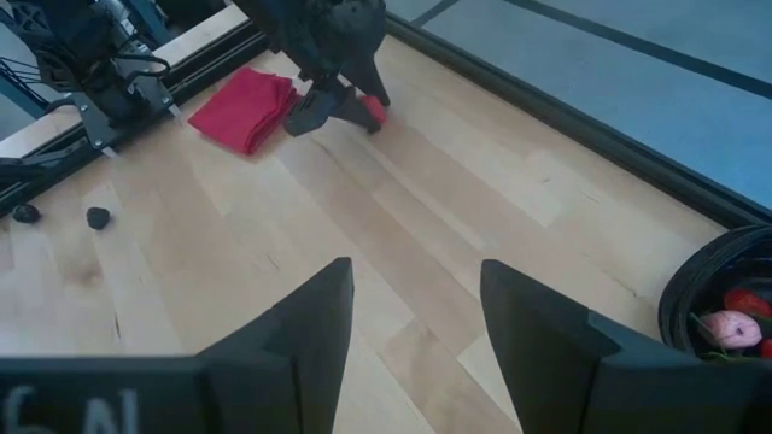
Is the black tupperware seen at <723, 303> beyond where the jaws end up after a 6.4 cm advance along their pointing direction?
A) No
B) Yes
B)
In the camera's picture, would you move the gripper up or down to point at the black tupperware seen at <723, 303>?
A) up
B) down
B)
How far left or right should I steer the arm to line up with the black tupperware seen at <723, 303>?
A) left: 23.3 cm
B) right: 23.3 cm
B)
